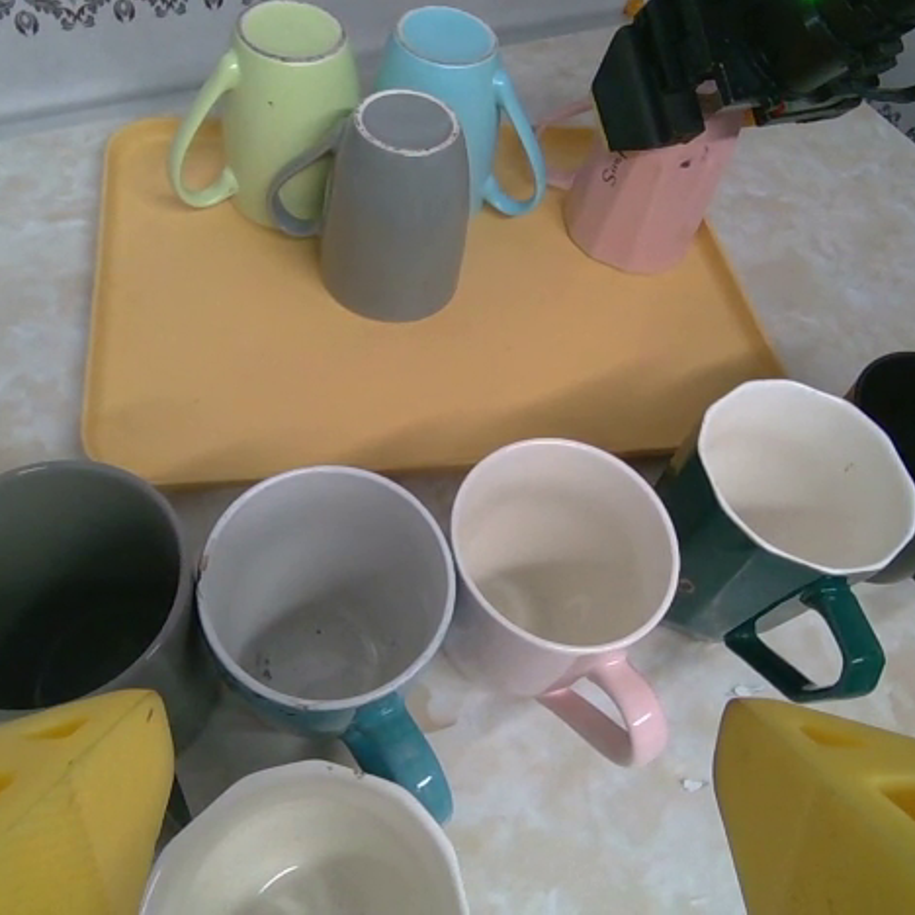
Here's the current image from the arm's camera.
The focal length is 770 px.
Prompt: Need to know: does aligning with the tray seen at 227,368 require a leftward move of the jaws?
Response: Yes.

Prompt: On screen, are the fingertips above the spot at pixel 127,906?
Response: Yes.

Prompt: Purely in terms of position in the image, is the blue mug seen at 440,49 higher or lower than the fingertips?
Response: Higher.

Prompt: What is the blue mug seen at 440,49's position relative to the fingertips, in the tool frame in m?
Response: 0.003m to the left / 0.086m up / 0.389m forward.

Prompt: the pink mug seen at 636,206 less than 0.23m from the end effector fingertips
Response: No.

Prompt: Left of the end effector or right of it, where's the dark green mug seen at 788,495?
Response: Right.

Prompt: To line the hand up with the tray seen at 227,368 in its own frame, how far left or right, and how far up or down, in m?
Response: 0.114m to the left / 0.066m down.

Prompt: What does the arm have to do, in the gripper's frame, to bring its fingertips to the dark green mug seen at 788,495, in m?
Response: 0.149m to the right / 0.091m down / 0.222m forward.

